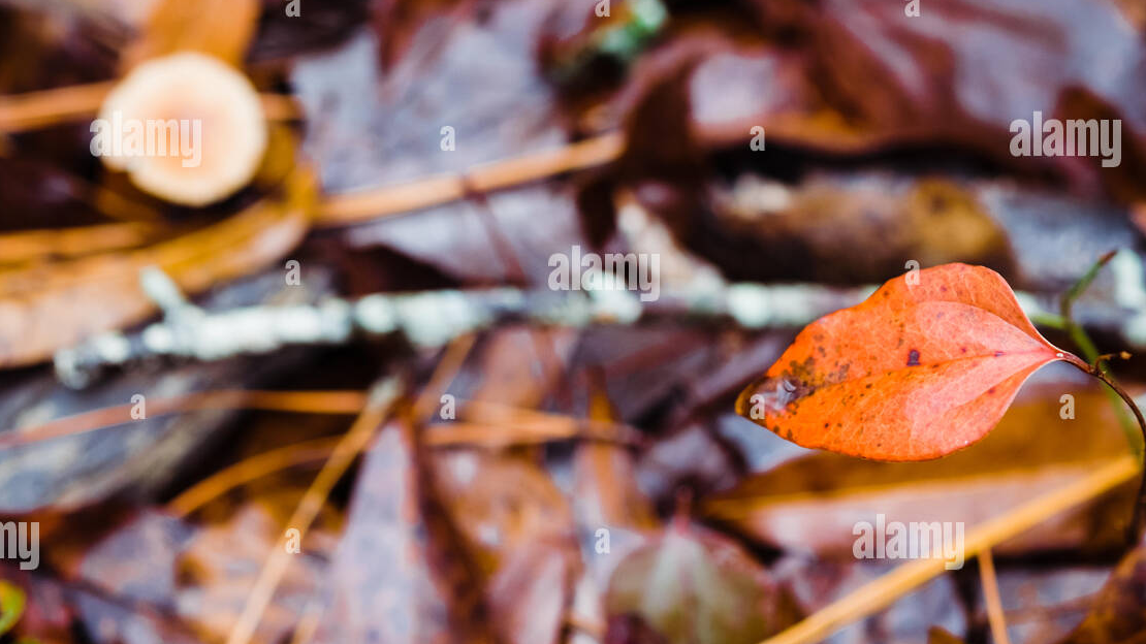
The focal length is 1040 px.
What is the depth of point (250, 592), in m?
0.169
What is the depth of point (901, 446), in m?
0.119
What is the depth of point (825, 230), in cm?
18.2
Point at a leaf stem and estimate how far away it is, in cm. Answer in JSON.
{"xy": [1144, 432], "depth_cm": 12.8}
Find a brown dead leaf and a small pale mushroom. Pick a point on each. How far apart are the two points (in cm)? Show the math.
Brown dead leaf: pixel (402, 609), depth ≈ 16.1 cm
Small pale mushroom: pixel (183, 128), depth ≈ 19.0 cm
Gap in the image plane ≈ 9.2 cm
Depth gap = 19.0 - 16.1 = 2.9 cm
Distance = √(gap in the image plane² + depth gap²) = √(9.2² + 2.9²) = 9.6 cm
